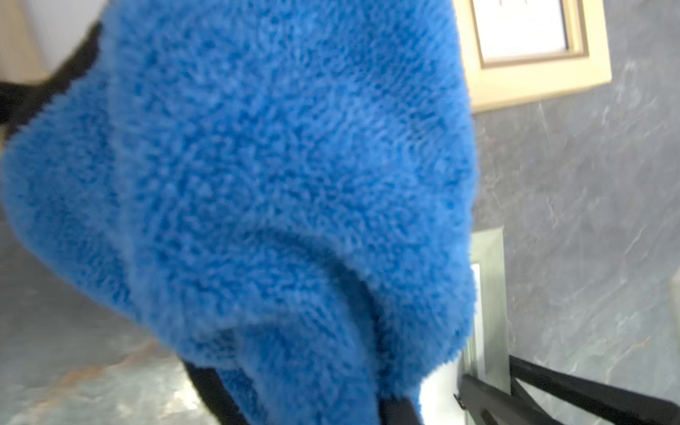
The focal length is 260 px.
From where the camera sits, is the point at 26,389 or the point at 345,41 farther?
the point at 26,389

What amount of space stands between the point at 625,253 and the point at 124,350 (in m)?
0.37

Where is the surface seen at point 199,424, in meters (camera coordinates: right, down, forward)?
(-0.061, 0.086, 0.117)

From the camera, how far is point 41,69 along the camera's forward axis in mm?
88

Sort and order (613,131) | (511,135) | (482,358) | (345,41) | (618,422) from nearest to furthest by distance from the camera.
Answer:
(345,41) < (618,422) < (482,358) < (511,135) < (613,131)

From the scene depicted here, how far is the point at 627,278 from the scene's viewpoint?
245 mm

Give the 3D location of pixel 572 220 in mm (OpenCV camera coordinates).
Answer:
(182, 6, 209)

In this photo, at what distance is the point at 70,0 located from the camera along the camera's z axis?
3.51 inches

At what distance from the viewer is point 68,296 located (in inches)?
3.81

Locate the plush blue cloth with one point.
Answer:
[266, 175]

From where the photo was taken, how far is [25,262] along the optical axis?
3.61 inches

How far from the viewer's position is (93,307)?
10.0cm

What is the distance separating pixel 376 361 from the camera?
0.180 ft

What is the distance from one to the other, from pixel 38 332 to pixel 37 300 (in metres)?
0.01

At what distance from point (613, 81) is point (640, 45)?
57 millimetres

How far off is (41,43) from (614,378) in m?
0.43

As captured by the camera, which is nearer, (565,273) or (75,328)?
(75,328)

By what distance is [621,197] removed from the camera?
234mm
